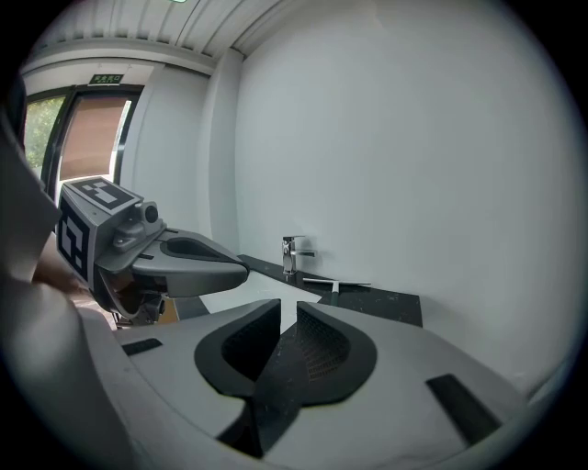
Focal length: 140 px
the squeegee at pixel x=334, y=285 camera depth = 44.7 cm.
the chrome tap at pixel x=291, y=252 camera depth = 57.6 cm.
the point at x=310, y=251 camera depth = 56.7 cm.
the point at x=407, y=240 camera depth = 36.8 cm.
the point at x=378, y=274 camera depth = 43.4 cm.
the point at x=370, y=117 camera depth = 36.7 cm.
